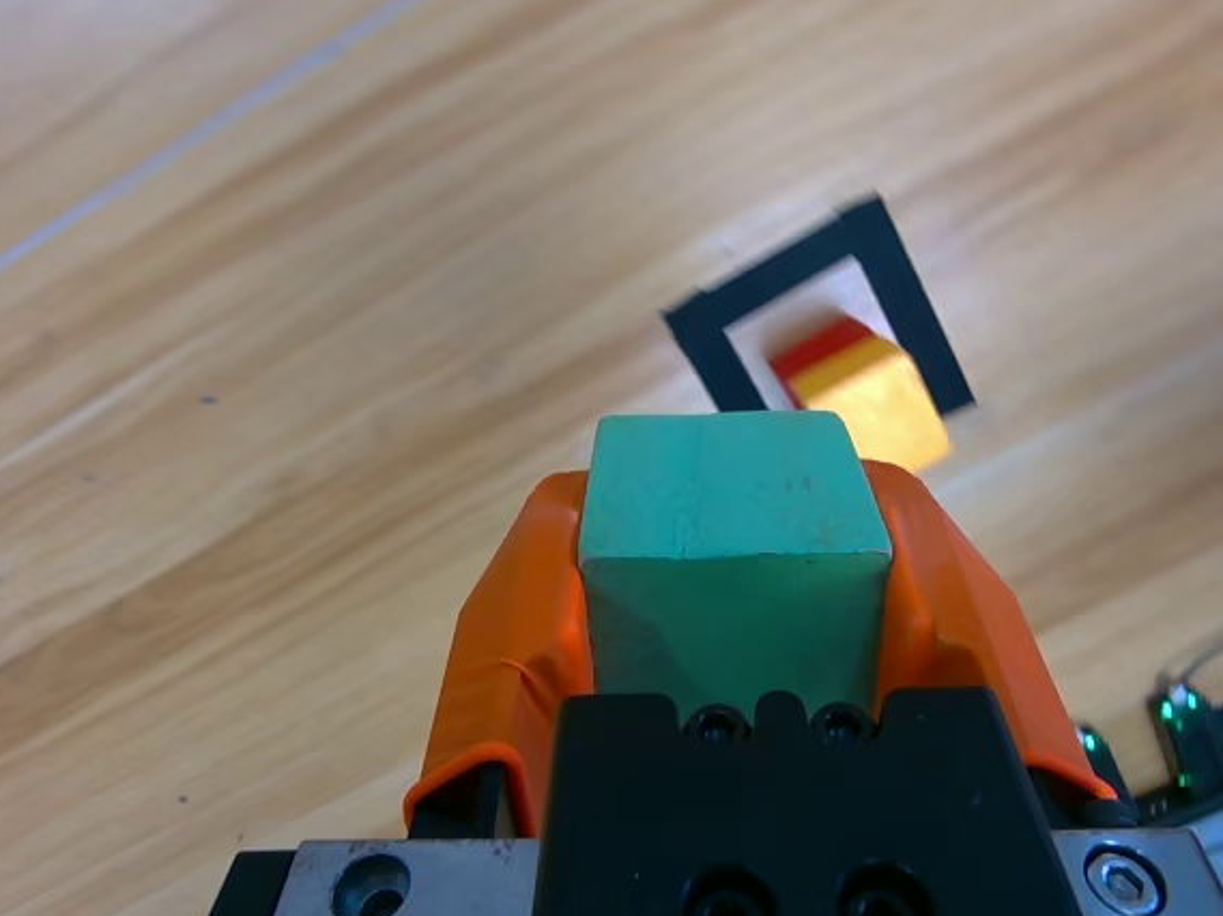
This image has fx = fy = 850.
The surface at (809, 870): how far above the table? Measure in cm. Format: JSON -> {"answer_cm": 30.7}
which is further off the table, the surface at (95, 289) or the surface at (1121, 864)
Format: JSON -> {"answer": "surface at (1121, 864)"}
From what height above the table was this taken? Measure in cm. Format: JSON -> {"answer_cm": 36.0}
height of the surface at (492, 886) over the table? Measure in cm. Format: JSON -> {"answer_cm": 29.9}
